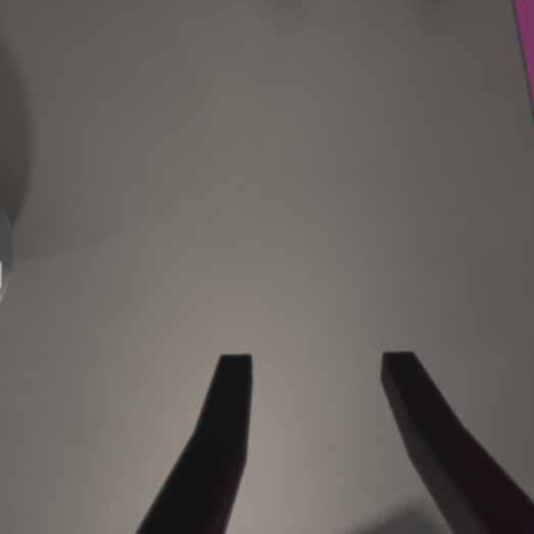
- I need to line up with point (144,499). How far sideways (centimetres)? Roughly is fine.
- 8cm left.
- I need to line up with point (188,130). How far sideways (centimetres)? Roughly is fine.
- 4cm left.
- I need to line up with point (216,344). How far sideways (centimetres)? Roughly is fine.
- 4cm left.
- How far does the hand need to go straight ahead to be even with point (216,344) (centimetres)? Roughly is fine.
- Approx. 7cm.
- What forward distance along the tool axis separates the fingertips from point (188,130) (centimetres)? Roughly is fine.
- Approx. 6cm.
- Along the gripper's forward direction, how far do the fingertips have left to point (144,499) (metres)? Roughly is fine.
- Approx. 0.08m.
